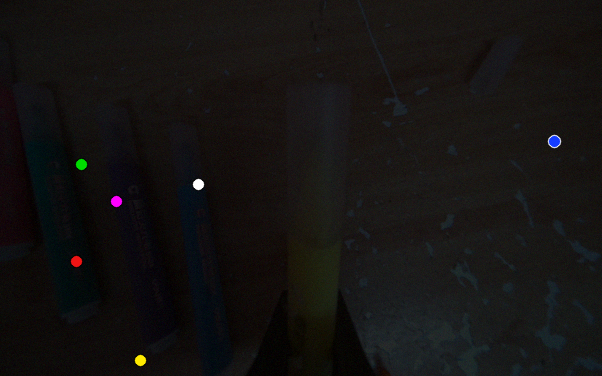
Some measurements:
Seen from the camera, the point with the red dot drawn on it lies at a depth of 11.6 centimeters.
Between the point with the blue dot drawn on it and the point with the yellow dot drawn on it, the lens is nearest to the point with the yellow dot drawn on it.
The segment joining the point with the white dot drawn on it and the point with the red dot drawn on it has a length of 7.4 centimeters.
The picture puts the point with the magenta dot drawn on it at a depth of 11.8 centimeters.
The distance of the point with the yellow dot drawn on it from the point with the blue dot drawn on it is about 29.0 centimeters.
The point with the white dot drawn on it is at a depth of 12.6 centimeters.
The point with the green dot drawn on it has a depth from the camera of 13.3 centimeters.
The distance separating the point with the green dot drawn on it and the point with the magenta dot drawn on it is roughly 4.3 centimeters.
